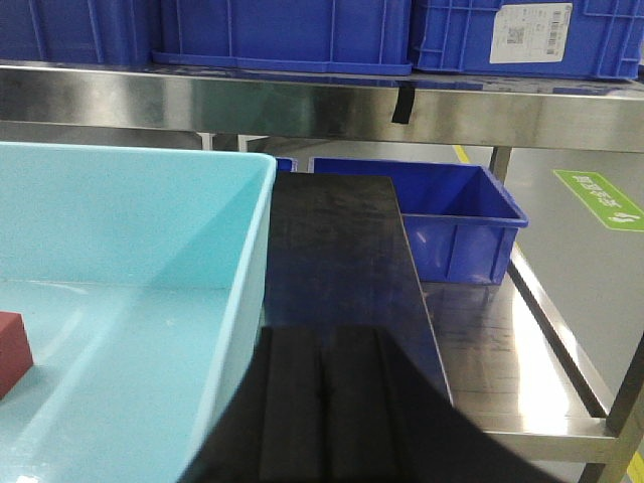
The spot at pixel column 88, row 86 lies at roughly 53 centimetres from the camera.
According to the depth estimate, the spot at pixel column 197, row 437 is 15 centimetres from the camera.
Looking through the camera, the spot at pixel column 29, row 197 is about 33 centimetres away.
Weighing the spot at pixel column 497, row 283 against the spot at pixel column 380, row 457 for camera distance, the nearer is the spot at pixel column 380, row 457.
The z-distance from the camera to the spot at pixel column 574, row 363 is 90 centimetres.
